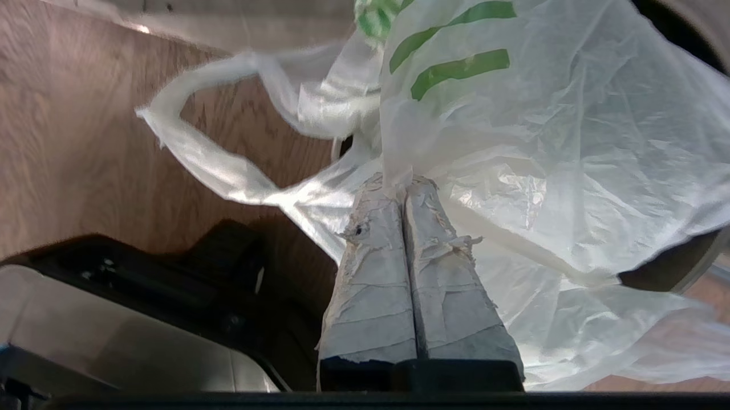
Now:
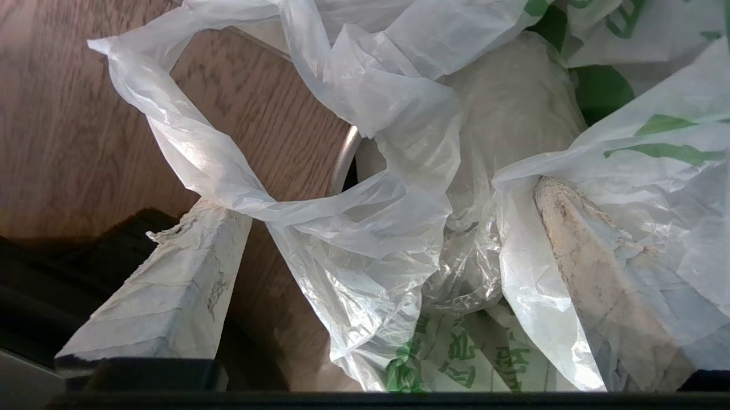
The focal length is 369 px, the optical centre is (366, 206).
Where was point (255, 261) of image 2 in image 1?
[314, 254]
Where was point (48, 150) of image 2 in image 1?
[149, 187]
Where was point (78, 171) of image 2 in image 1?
[171, 200]
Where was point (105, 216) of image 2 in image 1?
[194, 233]
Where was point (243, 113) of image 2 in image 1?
[287, 133]
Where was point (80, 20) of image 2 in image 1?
[160, 85]
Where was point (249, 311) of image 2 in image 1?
[315, 298]
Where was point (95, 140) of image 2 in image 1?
[181, 174]
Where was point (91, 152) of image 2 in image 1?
[179, 184]
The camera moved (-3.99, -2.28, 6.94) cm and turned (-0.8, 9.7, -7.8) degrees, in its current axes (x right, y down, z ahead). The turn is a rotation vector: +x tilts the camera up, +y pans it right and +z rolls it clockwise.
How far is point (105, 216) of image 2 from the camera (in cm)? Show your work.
Match in image 1: (194, 233)
Lens distortion: small
Corrected for the turn = (194, 233) rotated by (0.8, -9.7, 7.8) degrees = (109, 200)
Disparity in y = 200 - 216 = -16 px
Pixels from centre = 200 - 206 = -6 px
Depth = (focal length * move down - pixels from centre * move ahead) / disparity = (369 * (-2.28) - (-6) * 6.94) / (-16) = (-841.32 - (-41.64)) / (-16) = -799.68 / (-16) = 50.0 cm
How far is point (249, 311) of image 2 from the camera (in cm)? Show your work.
Match in image 1: (315, 298)
Lens distortion: small
Corrected for the turn = (315, 298) rotated by (0.8, -9.7, 7.8) degrees = (237, 284)
Disparity in y = 284 - 311 = -27 px
Pixels from centre = 284 - 206 = 78 px
Depth = (focal length * move down - pixels from centre * move ahead) / disparity = (369 * (-2.28) - 78 * 6.94) / (-27) = (-841.32 - 541.32) / (-27) = -1382.64 / (-27) = 51.2 cm
